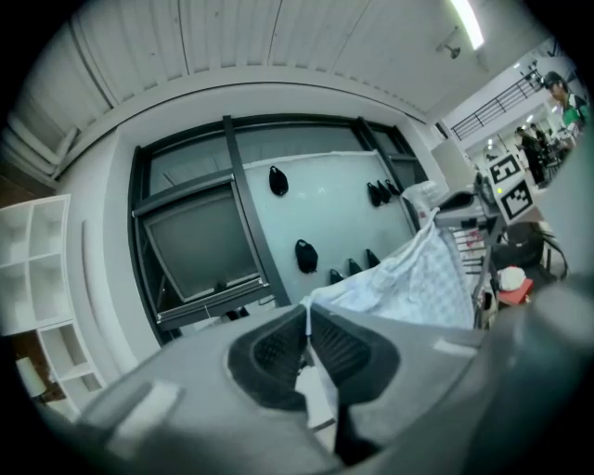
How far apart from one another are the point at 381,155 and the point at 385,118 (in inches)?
34.67

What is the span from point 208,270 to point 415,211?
7.024ft

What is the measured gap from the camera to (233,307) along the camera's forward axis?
0.75 meters

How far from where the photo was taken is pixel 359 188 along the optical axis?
131.9 centimetres

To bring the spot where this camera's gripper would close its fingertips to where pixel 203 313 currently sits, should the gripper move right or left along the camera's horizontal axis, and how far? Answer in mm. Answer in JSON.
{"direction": "left", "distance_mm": 621}

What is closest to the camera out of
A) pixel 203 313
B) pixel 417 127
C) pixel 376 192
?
pixel 203 313

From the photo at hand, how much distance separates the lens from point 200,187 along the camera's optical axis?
80.6 centimetres

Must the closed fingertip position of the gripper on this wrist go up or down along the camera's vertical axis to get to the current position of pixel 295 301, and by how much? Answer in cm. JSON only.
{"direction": "down", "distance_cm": 43.1}

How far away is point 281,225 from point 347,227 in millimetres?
566

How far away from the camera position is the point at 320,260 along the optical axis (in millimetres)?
1051

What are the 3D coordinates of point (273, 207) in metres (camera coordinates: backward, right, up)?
(-1.033, -0.228, 0.197)

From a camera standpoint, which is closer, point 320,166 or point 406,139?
point 320,166

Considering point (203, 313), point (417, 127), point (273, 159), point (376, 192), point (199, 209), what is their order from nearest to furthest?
point (203, 313), point (199, 209), point (273, 159), point (376, 192), point (417, 127)

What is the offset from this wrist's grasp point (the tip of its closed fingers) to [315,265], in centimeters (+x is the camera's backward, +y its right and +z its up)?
(-88.7, 7.6, -18.4)

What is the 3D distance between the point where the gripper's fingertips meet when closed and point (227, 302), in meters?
0.87

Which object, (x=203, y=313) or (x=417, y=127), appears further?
(x=417, y=127)

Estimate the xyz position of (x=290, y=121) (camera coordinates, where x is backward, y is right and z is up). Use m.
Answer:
(-1.272, -0.147, 1.221)

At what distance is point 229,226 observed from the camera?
974mm

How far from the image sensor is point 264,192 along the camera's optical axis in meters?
1.03

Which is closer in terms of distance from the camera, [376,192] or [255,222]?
[255,222]

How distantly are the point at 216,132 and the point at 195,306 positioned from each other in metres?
1.48

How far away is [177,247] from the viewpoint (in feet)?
2.80

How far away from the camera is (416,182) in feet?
6.02

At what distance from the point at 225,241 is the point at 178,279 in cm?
52.2

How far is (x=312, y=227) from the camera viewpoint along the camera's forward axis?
1.08 metres

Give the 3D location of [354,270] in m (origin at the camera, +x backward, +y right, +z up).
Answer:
(-1.057, 0.403, -0.297)

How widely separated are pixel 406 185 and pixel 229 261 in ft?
7.54
